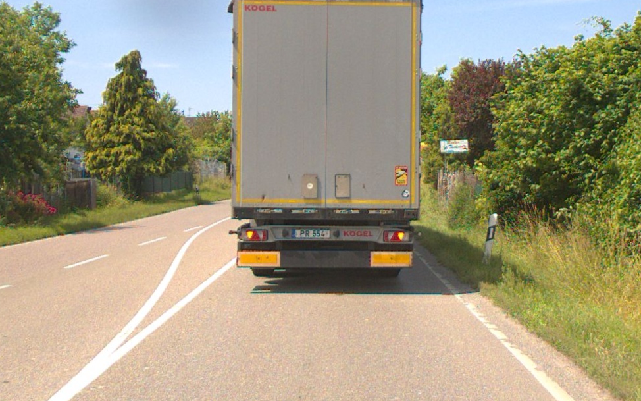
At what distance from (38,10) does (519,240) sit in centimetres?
5480

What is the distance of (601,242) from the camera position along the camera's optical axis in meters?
16.1

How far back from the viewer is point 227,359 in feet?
30.3

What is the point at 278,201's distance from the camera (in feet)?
45.8

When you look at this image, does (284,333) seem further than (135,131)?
No

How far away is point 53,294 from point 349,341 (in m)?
5.69

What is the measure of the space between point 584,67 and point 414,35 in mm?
7372

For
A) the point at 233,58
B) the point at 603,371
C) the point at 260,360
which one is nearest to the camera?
the point at 603,371

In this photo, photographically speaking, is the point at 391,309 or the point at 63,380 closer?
the point at 63,380

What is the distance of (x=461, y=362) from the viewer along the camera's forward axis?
8.94 meters

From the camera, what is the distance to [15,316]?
475 inches

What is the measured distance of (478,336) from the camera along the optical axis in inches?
414

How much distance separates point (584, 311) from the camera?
1204 centimetres

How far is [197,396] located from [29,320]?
4.56m

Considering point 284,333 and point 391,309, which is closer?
point 284,333

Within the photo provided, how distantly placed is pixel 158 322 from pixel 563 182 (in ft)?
38.6

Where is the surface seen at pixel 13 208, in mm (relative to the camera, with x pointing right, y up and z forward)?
(-10461, -259, 36747)

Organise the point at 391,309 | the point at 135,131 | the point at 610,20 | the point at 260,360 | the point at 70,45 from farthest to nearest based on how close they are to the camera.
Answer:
the point at 70,45
the point at 135,131
the point at 610,20
the point at 391,309
the point at 260,360

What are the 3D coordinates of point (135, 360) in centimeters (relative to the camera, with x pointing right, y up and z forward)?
(-156, -128, 903)

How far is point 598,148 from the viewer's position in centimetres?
1965

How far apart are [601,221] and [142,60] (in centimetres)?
4315

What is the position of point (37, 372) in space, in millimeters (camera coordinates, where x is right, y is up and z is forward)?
(-2241, -1297, 8542)

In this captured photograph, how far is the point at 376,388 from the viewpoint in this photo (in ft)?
25.8
